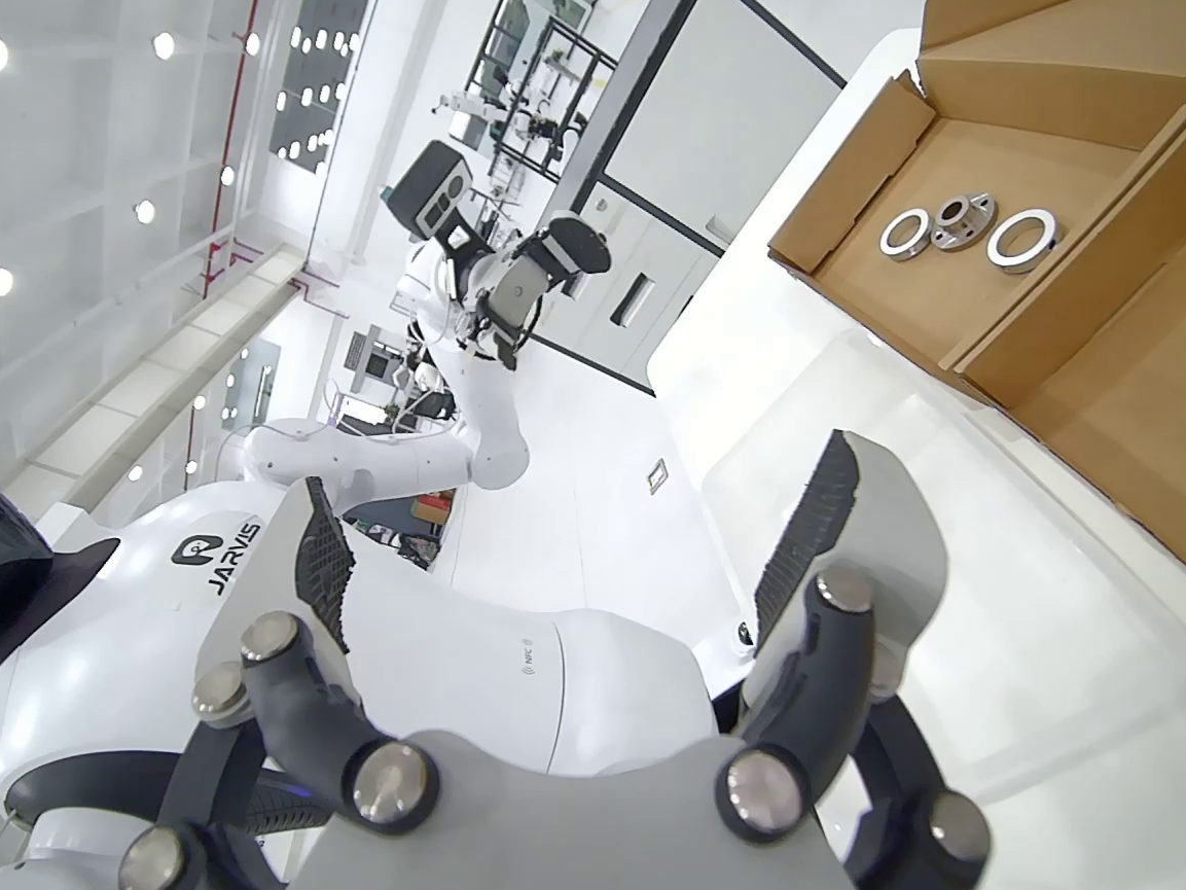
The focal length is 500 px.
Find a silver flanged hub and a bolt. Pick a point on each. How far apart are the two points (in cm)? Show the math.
Silver flanged hub: pixel (962, 220), depth ≈ 41.3 cm
Bolt: pixel (152, 862), depth ≈ 5.7 cm
Difference in the image plane ≈ 47.2 cm
Depth difference = 41.3 - 5.7 = 35.6 cm
Total distance = sqrt(difference in the image plane^2 + depth difference^2) = sqrt(47.2^2 + 35.6^2) = 59.1 cm
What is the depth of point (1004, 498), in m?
0.327
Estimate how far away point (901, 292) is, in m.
0.466
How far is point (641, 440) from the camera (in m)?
2.652
